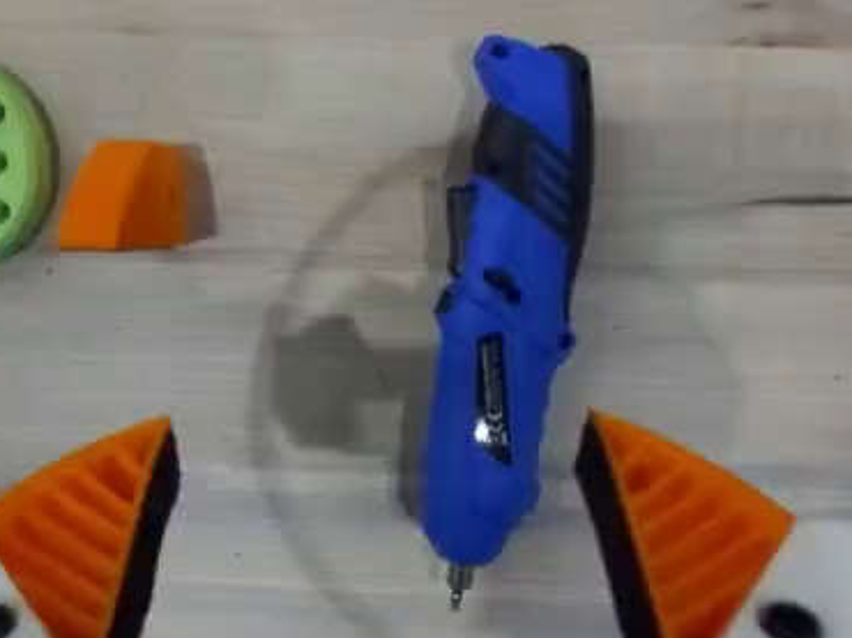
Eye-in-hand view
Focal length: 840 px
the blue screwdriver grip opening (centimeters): 5.0
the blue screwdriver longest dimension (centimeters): 19.7
